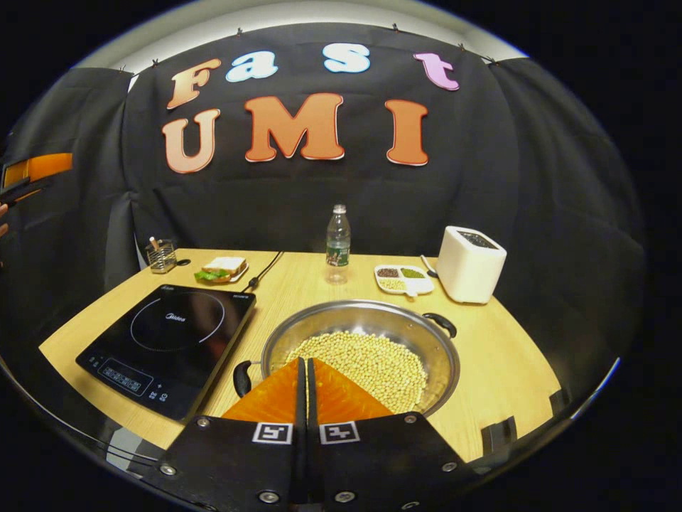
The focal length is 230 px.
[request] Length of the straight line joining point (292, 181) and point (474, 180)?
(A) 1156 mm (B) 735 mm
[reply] B
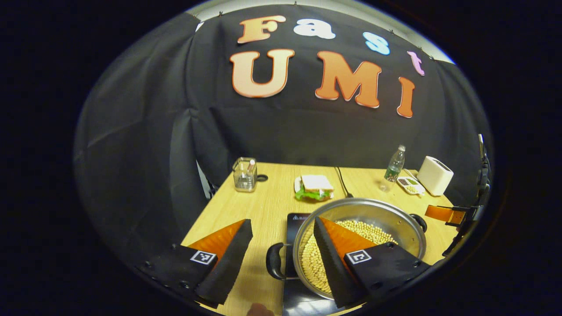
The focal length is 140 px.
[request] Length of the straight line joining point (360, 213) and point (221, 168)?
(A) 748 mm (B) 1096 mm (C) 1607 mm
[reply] A
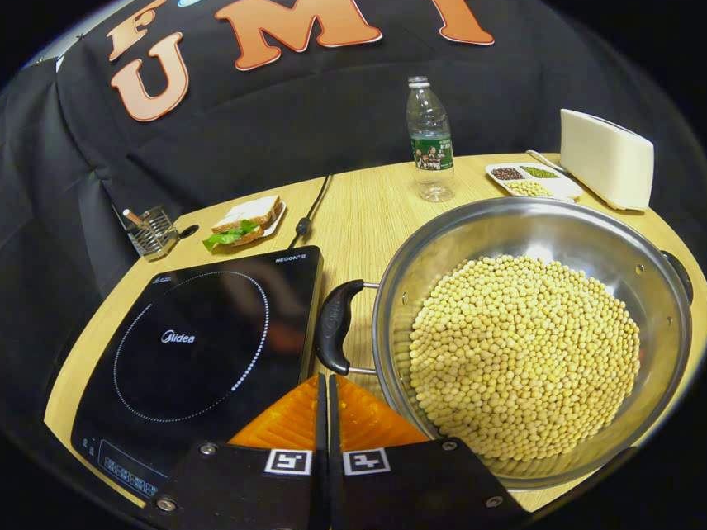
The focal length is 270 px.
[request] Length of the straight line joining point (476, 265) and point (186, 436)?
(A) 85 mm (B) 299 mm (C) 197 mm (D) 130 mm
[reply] B
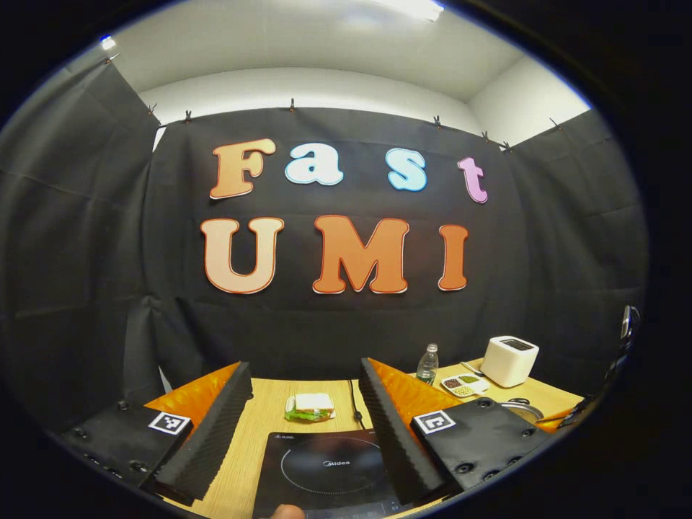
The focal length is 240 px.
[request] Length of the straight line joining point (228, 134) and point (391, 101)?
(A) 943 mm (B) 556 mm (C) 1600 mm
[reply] A
